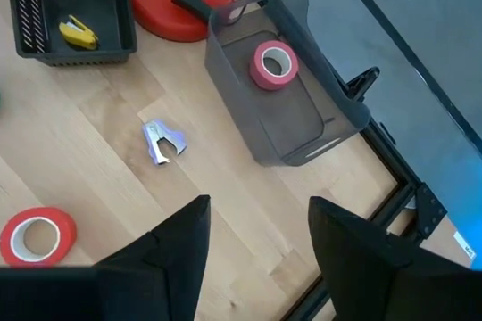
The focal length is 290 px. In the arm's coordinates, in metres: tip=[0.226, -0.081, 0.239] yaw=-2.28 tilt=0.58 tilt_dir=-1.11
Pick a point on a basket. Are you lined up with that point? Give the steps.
Basket: pixel (104, 14)
Spot straight below the gripper: (191, 208)
Gap right in the image ≈ -0.117 m
Gap up in the image ≈ 0.239 m
Image right, in the arm's axes = (cos(yaw), sin(yaw)) = (cos(-2.28), sin(-2.28)) = (-0.651, -0.759)
Image up, in the arm's axes = (-sin(yaw), cos(yaw)) = (0.759, -0.651)
Move = gap right × image right + gap up × image up = -0.117 × (-0.651, -0.759) + 0.239 × (0.759, -0.651) = (0.258, -0.067) m
New position = tip + move = (0.226, -0.081) + (0.258, -0.067) = (0.484, -0.148) m
Distance to move = √(0.258² + (-0.067)²) = 0.267 m
Lined up (within 0.02 m)? 0.267 ≥ 0.02, so no
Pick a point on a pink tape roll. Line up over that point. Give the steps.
Pink tape roll: pixel (273, 49)
Spot straight below the gripper: (191, 208)
Gap right in the image ≈ 0.101 m
Gap up in the image ≈ 0.213 m
Image right, in the arm's axes = (cos(yaw), sin(yaw)) = (cos(-2.28), sin(-2.28)) = (-0.651, -0.759)
Image up, in the arm's axes = (-sin(yaw), cos(yaw)) = (0.759, -0.651)
Move = gap right × image right + gap up × image up = 0.101 × (-0.651, -0.759) + 0.213 × (0.759, -0.651) = (0.096, -0.215) m
New position = tip + move = (0.226, -0.081) + (0.096, -0.215) = (0.322, -0.296) m
Distance to move = √(0.096² + (-0.215)²) = 0.235 m
Lined up already (within 0.02 m)? 0.235 ≥ 0.02, so no
